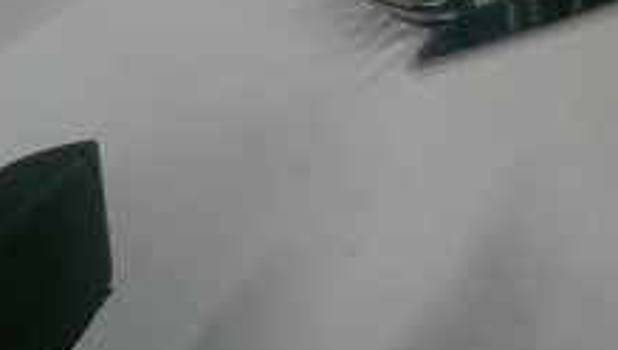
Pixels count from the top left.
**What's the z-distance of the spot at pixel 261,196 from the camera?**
About 147 mm from the camera.

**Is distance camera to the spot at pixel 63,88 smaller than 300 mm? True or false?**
True.

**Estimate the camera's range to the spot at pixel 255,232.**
Looks like 142 mm.

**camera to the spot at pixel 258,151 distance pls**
Roughly 154 mm from the viewpoint.

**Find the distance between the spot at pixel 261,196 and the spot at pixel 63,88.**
Estimated: 58 mm.

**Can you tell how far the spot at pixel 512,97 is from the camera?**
The camera is 174 mm from the spot at pixel 512,97.

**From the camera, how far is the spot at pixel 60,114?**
I'd estimate 153 mm.

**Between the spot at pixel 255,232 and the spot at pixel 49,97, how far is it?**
The distance is about 63 mm.

